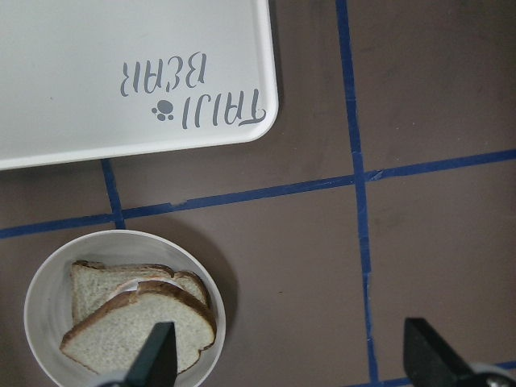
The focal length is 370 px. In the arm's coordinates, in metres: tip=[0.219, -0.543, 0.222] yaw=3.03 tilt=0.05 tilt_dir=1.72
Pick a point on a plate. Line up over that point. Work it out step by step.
Plate: pixel (47, 312)
Going straight down, the gripper lands at: (269, 221)
Gap right in the image ≈ -0.230 m
Gap up in the image ≈ -0.091 m
Image right, in the arm's axes = (cos(yaw), sin(yaw)) = (cos(3.03), sin(3.03)) = (-0.994, 0.111)
Image up, in the arm's axes = (-sin(yaw), cos(yaw)) = (-0.111, -0.994)
Move = gap right × image right + gap up × image up = -0.230 × (-0.994, 0.111) + (-0.091) × (-0.111, -0.994) = (0.239, 0.065) m
Target = tip + move = (0.219, -0.543) + (0.239, 0.065) = (0.458, -0.478) m
Length of the move = √(0.239² + 0.065²) = 0.248 m
Already lined up (within 0.02 m)? 0.248 ≥ 0.02, so no
